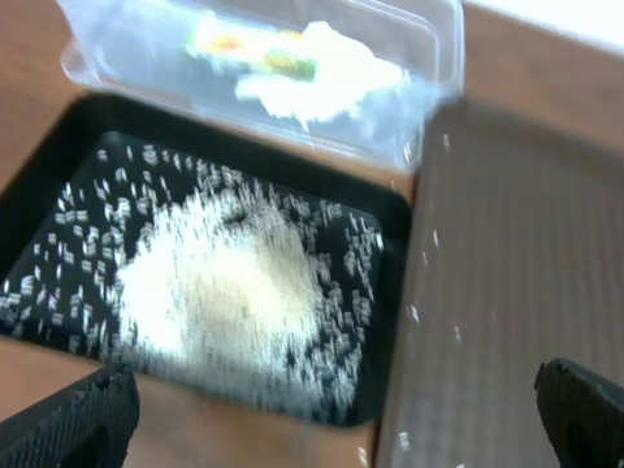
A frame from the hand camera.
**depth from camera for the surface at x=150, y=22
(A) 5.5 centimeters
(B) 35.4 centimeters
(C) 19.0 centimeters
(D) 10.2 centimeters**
(B) 35.4 centimeters

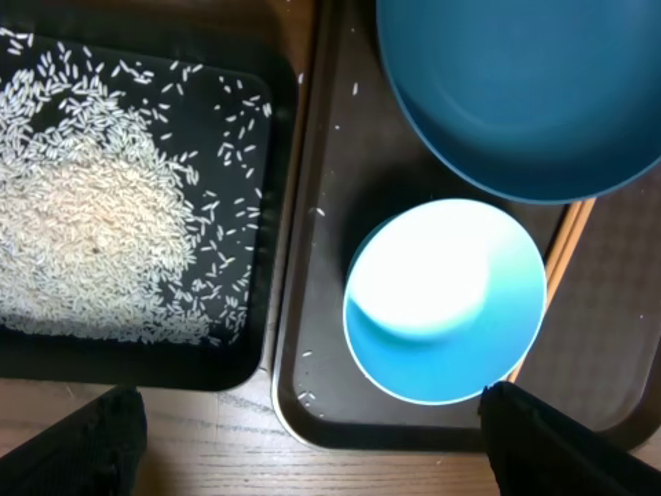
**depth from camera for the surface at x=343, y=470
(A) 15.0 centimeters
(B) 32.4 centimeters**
(B) 32.4 centimeters

